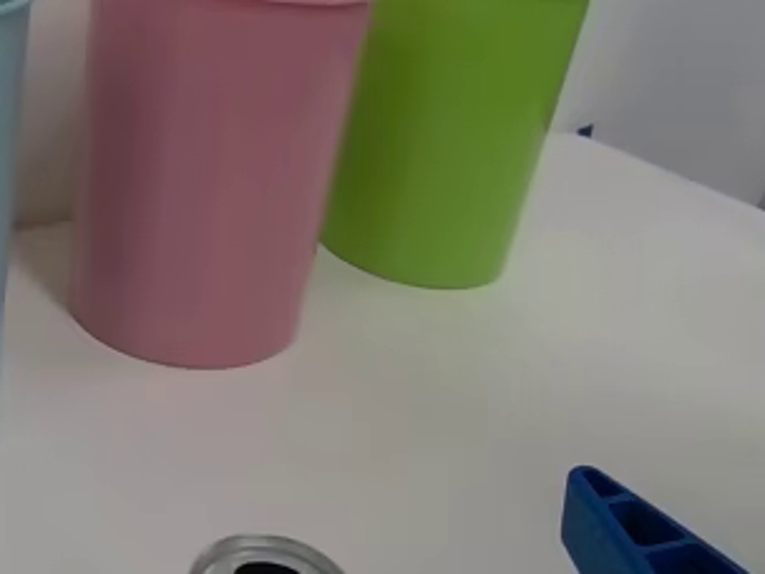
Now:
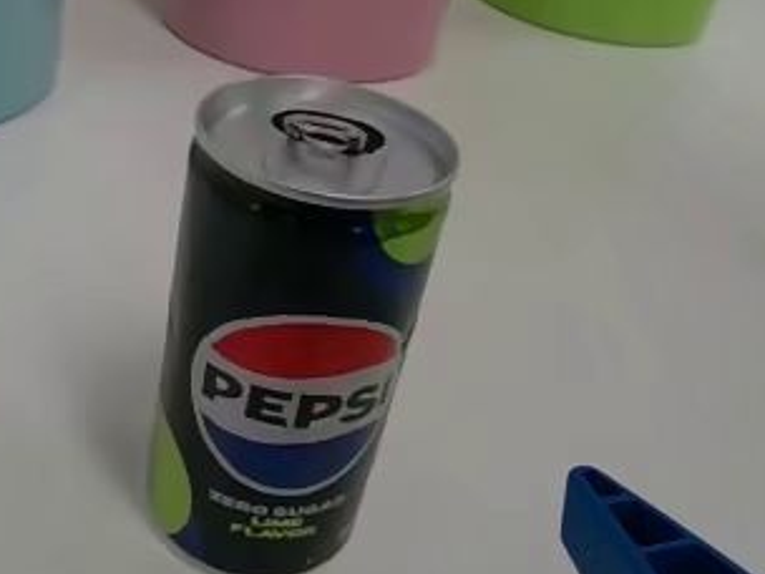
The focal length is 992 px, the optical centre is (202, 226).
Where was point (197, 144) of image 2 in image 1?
out of view
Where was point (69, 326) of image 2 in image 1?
out of view
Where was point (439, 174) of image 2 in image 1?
out of view
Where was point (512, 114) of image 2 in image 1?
[367, 381]
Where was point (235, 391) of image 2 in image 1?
out of view
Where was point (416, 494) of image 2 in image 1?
out of view
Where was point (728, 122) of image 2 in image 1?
[532, 364]
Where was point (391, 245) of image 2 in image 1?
out of view
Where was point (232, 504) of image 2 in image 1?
out of view
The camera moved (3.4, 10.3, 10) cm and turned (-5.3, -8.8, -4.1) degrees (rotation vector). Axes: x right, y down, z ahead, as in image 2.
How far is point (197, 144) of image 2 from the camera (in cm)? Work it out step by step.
Match in image 1: out of view, so can't triangulate
Estimated depth ≈ 19.1 cm
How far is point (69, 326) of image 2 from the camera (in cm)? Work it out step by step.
Match in image 1: out of view, so can't triangulate
Estimated depth ≈ 30.1 cm
